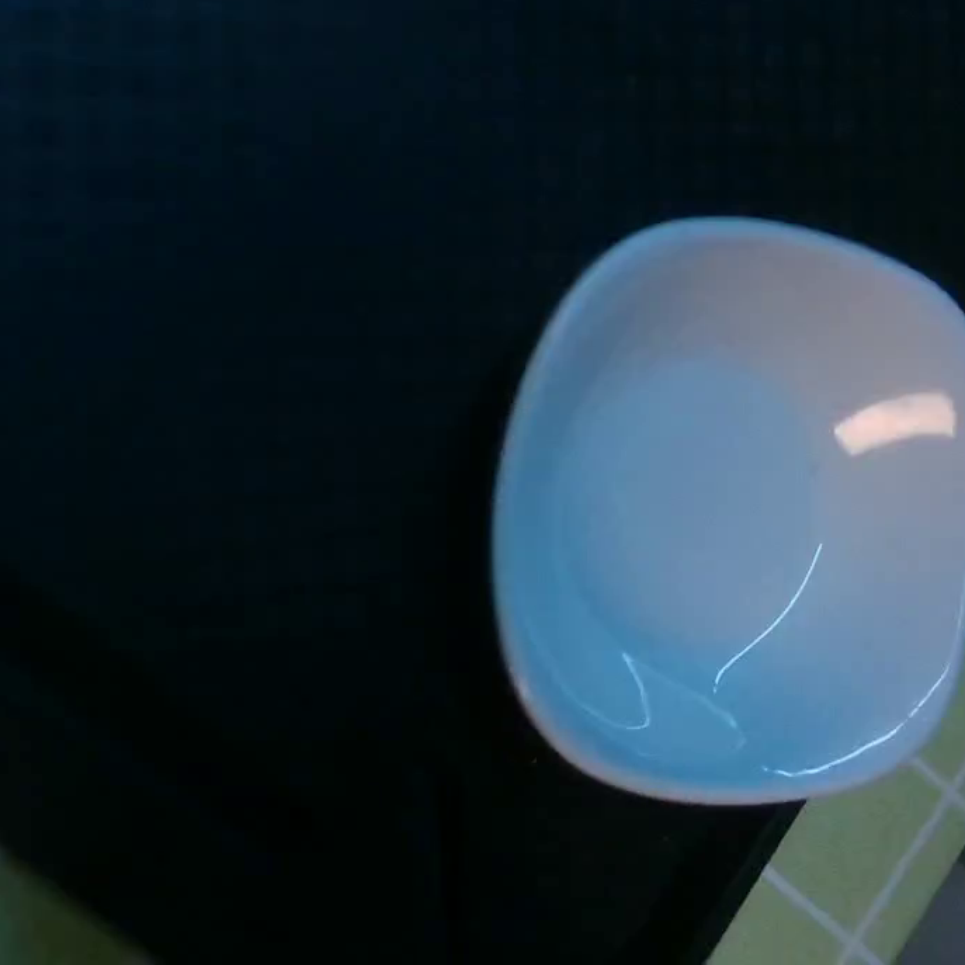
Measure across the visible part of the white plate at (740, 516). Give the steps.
True span ≈ 13.3 cm
Edge pixels: (705, 803), (772, 223)
Span in pixels = √((772 − 705)² + (803 − 223)²) = 584 px
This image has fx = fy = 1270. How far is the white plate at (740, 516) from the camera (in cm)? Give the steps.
Depth = focal length × true span ÷ span in pixels = 1270 × 13.3 ÷ 584 = 28.9 cm
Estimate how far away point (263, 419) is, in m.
0.277
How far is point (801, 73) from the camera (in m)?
0.323
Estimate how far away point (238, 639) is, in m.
0.273
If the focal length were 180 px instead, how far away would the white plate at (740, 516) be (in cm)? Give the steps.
Depth = focal length × true span ÷ span in pixels = 180 × 13.3 ÷ 584 = 4.1 cm
